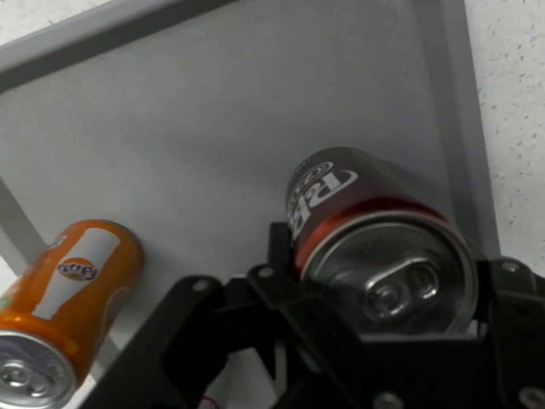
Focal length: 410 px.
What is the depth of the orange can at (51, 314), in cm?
20.1
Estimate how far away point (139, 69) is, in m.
0.235
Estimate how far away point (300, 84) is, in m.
0.240
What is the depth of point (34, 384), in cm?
19.3
